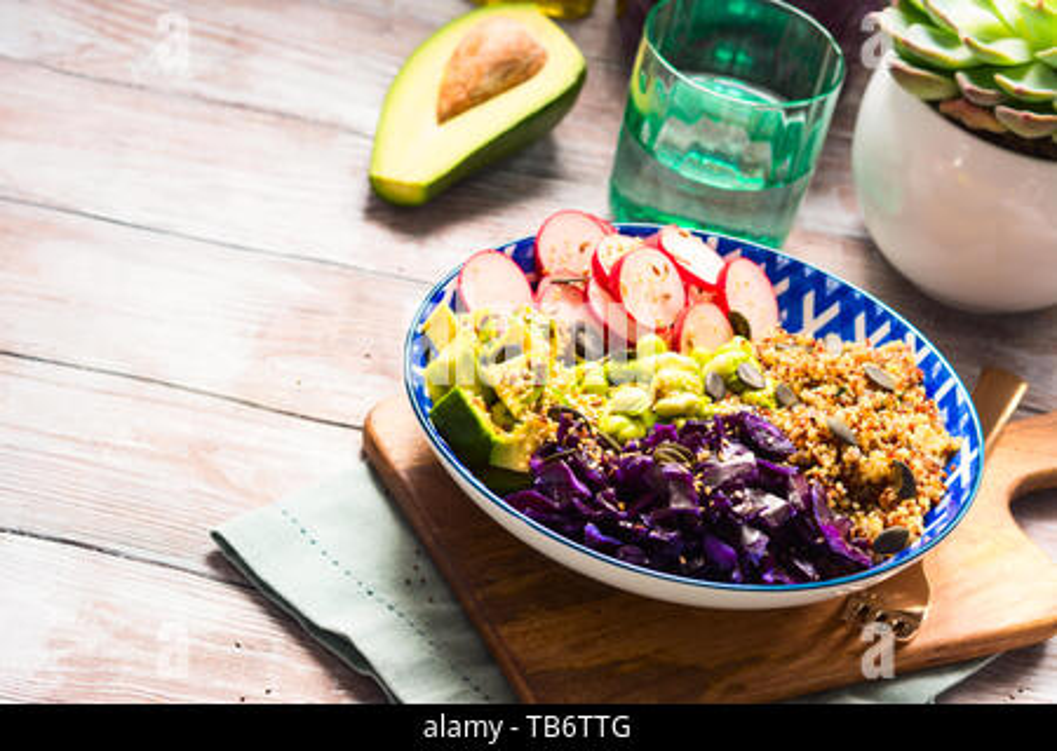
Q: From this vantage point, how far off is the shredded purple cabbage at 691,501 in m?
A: 0.556 metres
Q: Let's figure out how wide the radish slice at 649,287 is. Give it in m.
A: 0.030 metres
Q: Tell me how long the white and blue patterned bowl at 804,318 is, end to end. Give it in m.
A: 0.201 metres
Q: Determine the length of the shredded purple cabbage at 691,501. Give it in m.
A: 0.110 metres
